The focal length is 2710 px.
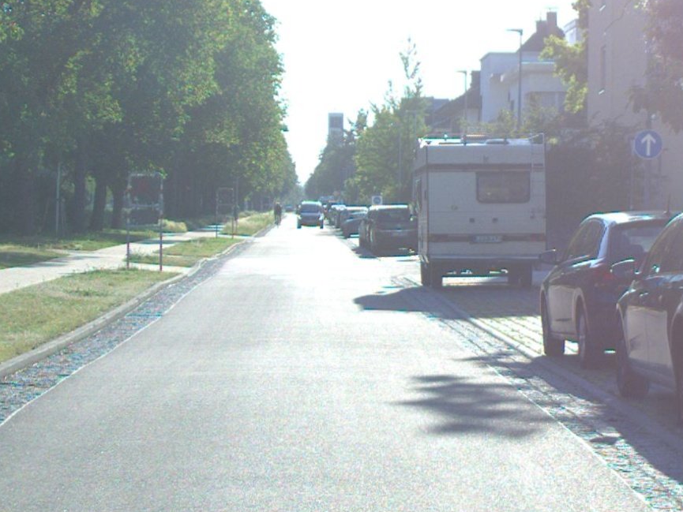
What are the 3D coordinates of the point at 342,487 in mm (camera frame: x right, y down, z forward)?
(4, 1197, 14091)

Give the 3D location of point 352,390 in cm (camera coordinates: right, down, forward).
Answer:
(9, 104, 2096)

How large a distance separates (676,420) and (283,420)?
279cm

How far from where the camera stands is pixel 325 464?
50.0ft

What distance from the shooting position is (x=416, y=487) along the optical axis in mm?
14187

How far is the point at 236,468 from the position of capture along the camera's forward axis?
15069mm

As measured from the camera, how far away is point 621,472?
15.4 m

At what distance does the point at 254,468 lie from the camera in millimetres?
15078

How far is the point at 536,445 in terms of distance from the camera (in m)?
16.7

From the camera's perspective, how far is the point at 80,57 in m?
79.9

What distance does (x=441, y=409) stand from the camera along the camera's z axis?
19.1 m

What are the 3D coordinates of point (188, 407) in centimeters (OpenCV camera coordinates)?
(-110, 108, 1939)

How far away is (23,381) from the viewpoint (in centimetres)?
2270
